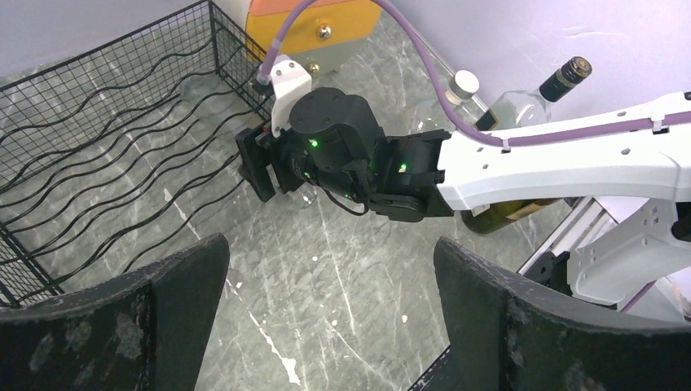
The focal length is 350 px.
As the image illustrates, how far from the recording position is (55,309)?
2.60 inches

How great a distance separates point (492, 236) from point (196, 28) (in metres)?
0.637

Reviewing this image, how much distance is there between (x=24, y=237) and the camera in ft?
1.434

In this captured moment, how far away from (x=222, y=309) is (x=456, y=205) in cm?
33.2

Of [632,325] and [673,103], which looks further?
[673,103]

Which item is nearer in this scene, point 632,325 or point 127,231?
point 632,325

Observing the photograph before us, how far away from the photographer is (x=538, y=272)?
0.592m

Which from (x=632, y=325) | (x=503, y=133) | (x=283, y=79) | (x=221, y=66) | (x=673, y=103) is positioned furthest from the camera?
(x=221, y=66)

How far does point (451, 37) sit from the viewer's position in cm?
77.2

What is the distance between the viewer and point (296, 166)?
1.317ft

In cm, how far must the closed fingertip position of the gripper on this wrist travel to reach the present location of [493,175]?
18.6

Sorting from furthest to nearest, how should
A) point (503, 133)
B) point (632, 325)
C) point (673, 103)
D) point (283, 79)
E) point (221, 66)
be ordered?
1. point (221, 66)
2. point (283, 79)
3. point (503, 133)
4. point (673, 103)
5. point (632, 325)

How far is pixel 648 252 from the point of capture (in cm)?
34.3

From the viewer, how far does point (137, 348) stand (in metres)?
0.081

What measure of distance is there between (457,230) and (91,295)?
0.582 m

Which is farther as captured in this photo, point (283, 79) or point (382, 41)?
point (382, 41)

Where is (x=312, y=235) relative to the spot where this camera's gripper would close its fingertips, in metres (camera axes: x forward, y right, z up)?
(0.386, -0.043, -0.039)

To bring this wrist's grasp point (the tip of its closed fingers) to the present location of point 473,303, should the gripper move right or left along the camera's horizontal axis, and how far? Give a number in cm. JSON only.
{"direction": "right", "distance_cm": 4.5}

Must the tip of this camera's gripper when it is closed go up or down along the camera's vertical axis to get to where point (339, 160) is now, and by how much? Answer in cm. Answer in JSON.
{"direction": "up", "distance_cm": 5.2}

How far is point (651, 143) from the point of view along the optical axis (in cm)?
23.0

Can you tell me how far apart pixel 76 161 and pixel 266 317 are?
1.127ft

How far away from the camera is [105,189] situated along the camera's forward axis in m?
0.483

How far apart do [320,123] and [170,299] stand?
0.754 ft

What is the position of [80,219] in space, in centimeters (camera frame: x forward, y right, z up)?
(46.1, -35.0, -2.9)

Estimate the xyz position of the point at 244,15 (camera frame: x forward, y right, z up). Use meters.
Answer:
(0.449, -0.129, 0.234)

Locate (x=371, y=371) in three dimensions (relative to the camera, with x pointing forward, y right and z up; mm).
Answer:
(481, 38, -238)

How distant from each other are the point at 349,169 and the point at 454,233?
1.098 ft
